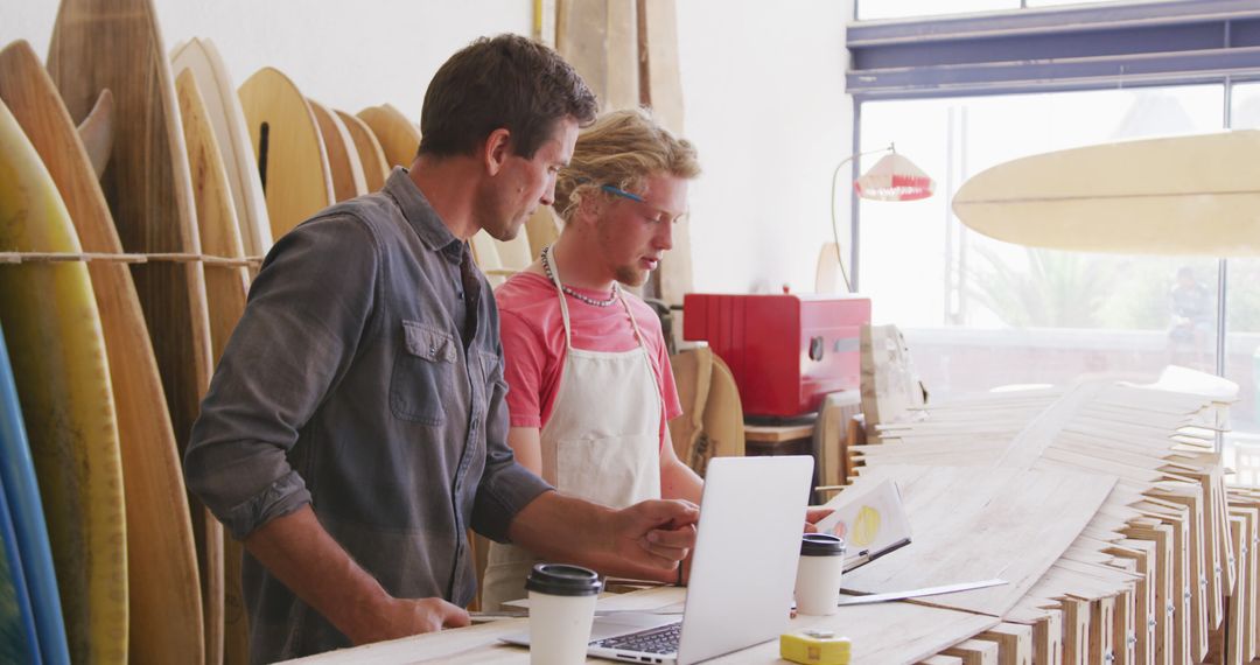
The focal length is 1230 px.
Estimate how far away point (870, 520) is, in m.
1.752
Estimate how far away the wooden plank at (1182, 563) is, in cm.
240.6
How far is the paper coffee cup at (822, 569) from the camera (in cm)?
152.8
